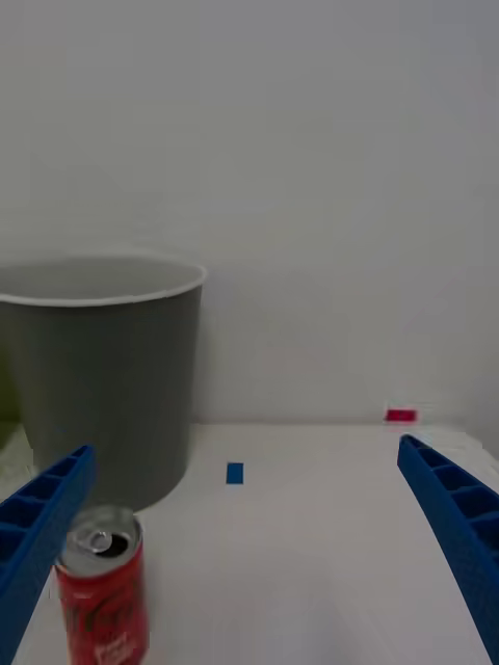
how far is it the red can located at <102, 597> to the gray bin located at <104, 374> 6.3 inches
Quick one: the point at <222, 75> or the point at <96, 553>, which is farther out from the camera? The point at <222, 75>
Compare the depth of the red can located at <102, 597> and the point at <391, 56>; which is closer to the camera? The red can located at <102, 597>
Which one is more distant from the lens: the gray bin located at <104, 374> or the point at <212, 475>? The point at <212, 475>
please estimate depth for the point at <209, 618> 12.3 inches
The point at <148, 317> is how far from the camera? 13.0 inches
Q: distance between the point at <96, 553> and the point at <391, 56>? 20.4 inches
